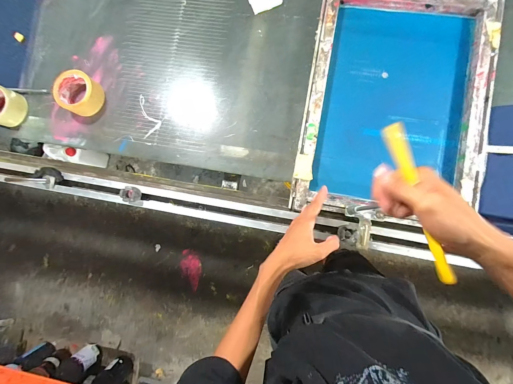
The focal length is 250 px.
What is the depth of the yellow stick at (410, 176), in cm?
27.0
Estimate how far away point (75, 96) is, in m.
0.63
